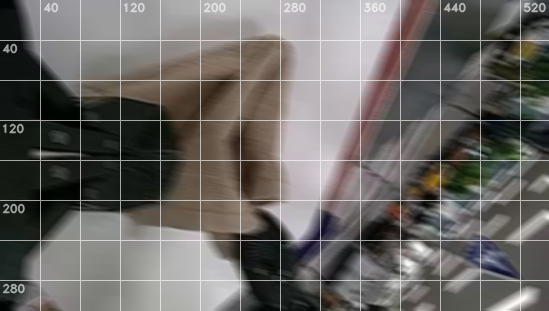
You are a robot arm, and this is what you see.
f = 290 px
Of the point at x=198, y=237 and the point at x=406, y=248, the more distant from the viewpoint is the point at x=406, y=248.
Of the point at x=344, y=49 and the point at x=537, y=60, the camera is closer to the point at x=344, y=49.
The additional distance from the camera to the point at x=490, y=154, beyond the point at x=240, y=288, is 9.56 meters.
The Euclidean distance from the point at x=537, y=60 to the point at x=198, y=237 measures 9.78 meters.
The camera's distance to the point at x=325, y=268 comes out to 7.88 meters.
